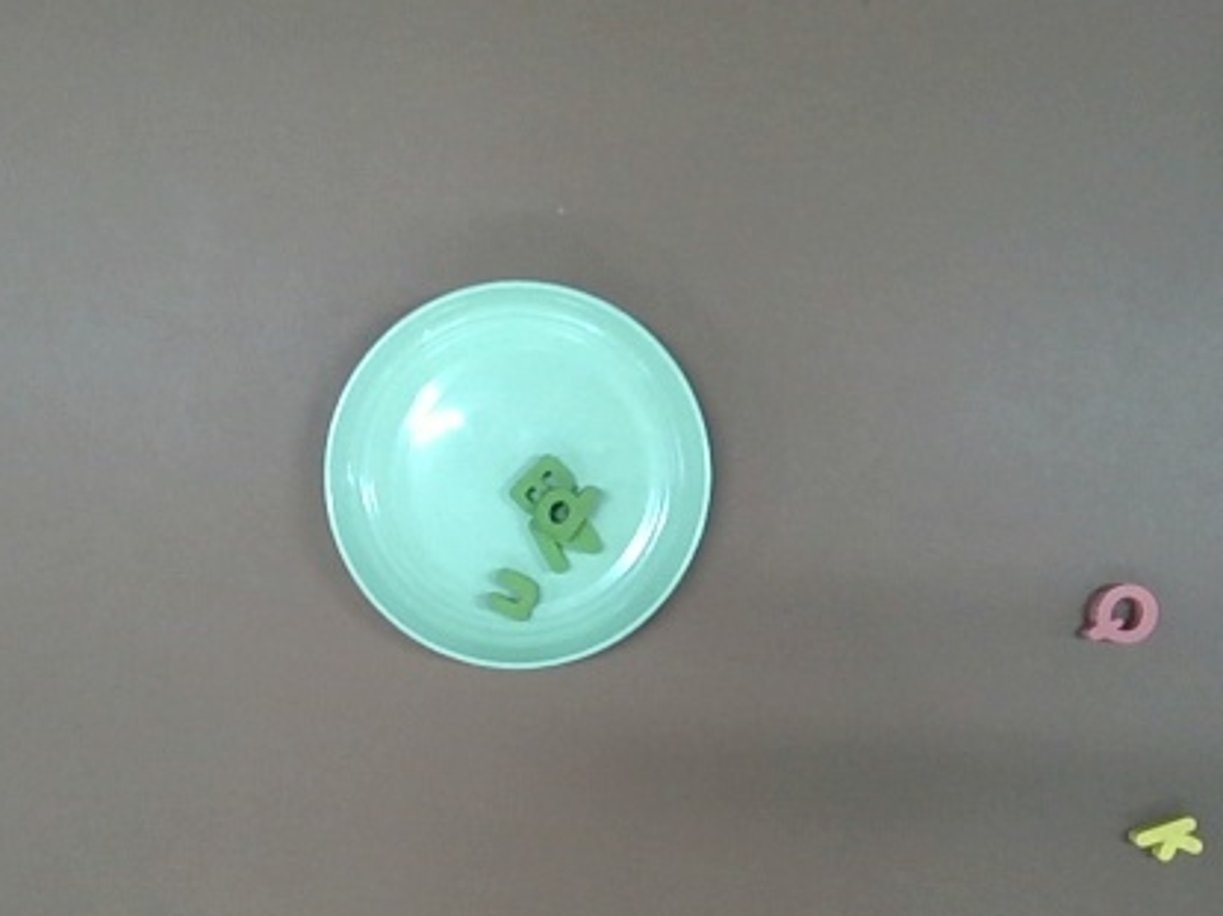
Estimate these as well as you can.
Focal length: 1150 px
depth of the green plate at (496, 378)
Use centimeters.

60.6

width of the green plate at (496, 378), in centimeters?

19.9

